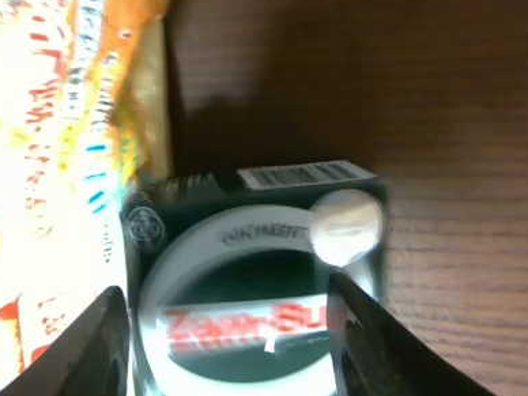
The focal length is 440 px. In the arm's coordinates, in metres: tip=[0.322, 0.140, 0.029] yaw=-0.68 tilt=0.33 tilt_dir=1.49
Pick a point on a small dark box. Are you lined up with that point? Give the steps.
Small dark box: at (255, 236)
Going straight down, the gripper lands at: (217, 316)
Gap right in the image ≈ 0.008 m
Gap up in the image ≈ 0.018 m
Image right, in the arm's axes = (cos(yaw), sin(yaw)) = (cos(-0.68), sin(-0.68)) = (0.778, -0.629)
Image up, in the arm's axes = (-sin(yaw), cos(yaw)) = (0.629, 0.778)
Move = gap right · image right + gap up · image up = 0.008 · (0.778, -0.629) + 0.018 · (0.629, 0.778) = (0.018, 0.009) m
New position = tip + move = (0.322, 0.140) + (0.018, 0.009) = (0.340, 0.149) m
Length of the move = √(0.018² + 0.009²) = 0.02012 m
Lined up (within 0.02 m)? 0.02012 ≥ 0.02, so no
